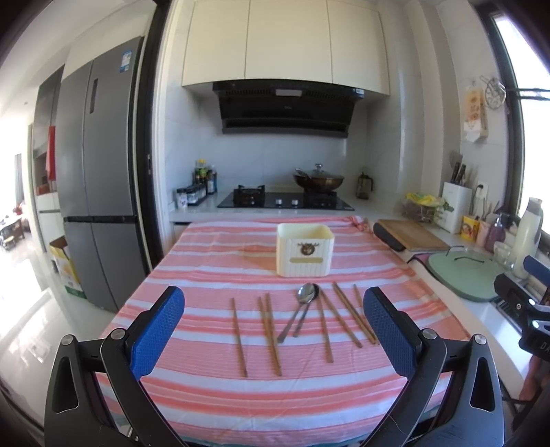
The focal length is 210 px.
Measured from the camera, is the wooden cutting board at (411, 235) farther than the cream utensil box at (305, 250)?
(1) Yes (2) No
(1)
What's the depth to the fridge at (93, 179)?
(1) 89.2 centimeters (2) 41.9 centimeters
(1)
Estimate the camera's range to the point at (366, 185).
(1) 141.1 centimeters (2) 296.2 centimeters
(1)
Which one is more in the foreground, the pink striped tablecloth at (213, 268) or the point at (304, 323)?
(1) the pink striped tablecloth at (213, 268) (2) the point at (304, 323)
(2)
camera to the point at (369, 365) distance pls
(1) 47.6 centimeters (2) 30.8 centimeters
(2)
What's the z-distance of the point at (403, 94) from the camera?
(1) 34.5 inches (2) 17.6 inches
(1)
